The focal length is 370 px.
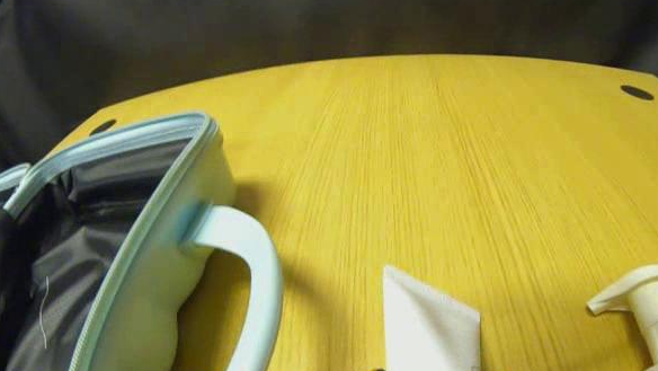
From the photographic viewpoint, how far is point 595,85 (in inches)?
15.31

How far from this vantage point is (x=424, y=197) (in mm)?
229

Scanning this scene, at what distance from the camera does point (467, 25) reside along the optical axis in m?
0.520

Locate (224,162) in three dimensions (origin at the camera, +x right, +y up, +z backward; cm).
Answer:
(-6.5, 1.7, -21.8)

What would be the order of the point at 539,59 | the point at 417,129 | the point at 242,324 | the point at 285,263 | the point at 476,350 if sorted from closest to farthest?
the point at 476,350 → the point at 242,324 → the point at 285,263 → the point at 417,129 → the point at 539,59

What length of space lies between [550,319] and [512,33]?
22.29 inches

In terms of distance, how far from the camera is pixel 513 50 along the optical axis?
53.1cm

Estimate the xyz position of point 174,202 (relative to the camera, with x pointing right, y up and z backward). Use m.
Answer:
(-0.073, -0.006, -0.157)

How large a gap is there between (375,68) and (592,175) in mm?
355

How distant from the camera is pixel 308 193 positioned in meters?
0.255

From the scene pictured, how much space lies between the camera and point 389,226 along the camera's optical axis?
21.1 centimetres

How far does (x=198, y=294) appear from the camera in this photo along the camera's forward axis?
18.3cm

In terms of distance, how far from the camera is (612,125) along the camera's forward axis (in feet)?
0.933

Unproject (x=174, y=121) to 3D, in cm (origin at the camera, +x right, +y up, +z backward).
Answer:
(-11.1, 5.2, -23.4)

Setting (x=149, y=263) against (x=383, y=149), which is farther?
(x=383, y=149)

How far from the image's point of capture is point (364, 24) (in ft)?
1.804

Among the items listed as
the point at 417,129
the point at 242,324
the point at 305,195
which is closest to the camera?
the point at 242,324

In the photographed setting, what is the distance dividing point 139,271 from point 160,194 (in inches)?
1.48

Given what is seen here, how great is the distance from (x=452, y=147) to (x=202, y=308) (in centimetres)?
22.6

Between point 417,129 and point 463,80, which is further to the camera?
point 463,80

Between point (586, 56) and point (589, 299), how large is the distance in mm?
596

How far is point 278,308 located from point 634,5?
74.9 cm

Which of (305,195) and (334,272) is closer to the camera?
(334,272)
